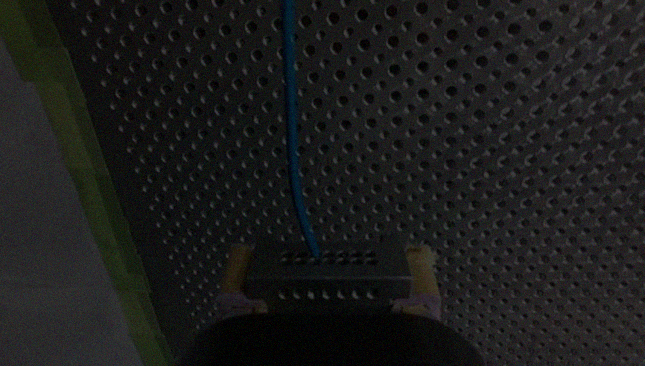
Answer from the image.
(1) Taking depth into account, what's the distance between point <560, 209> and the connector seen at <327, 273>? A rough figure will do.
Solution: 33 cm.
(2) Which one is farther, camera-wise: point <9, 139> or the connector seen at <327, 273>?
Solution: Point <9, 139>.
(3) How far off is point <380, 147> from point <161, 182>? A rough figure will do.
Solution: 20 cm.
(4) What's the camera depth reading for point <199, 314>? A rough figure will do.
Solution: 51 cm.
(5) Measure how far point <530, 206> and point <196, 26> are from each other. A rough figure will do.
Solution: 30 cm.
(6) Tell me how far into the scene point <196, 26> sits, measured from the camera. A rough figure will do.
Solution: 34 cm.
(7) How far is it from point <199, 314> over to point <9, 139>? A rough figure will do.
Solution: 25 cm.
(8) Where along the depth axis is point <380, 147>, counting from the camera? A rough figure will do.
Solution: 37 cm.
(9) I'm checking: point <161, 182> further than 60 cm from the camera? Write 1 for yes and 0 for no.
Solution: 0
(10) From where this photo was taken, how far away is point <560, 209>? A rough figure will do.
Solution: 38 cm.
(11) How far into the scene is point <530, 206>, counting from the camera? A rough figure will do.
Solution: 38 cm.
